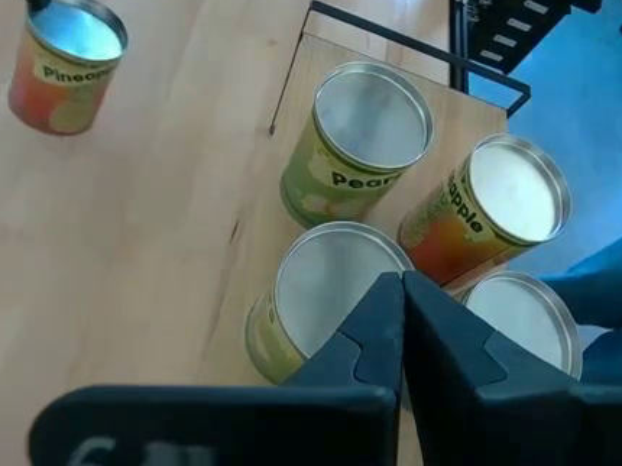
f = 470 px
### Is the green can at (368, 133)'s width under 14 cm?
Yes

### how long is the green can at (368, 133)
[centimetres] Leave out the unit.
11.2

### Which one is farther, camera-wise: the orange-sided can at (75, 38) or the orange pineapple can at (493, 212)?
orange-sided can

